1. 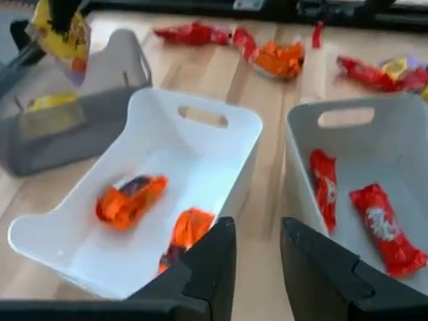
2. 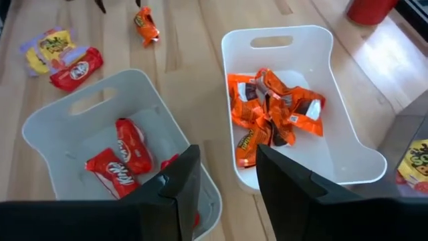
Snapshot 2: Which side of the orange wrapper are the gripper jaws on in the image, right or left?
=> right
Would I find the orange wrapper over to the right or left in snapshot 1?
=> left
